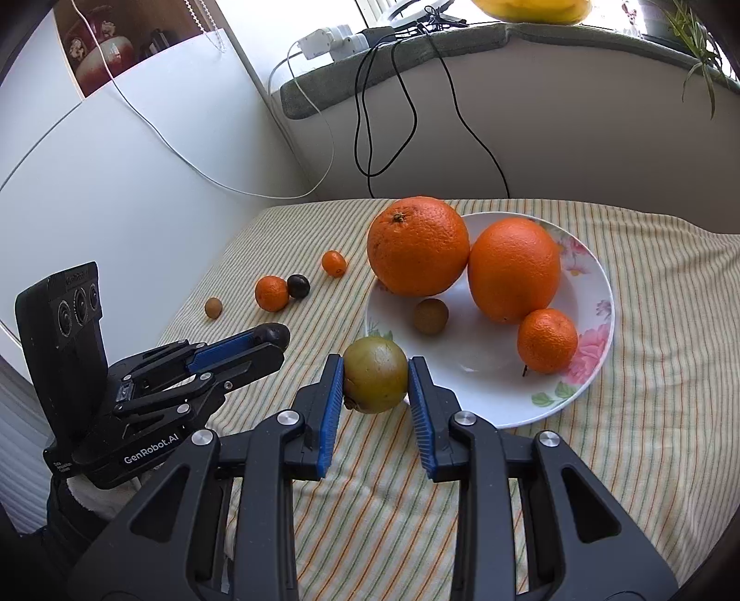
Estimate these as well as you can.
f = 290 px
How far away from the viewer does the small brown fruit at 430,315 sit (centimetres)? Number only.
19.8
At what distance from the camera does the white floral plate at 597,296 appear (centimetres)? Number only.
14.7
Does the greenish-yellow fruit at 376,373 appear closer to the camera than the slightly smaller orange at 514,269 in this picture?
Yes
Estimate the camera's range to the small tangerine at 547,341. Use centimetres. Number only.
13.1
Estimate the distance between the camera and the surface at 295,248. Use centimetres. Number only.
36.4
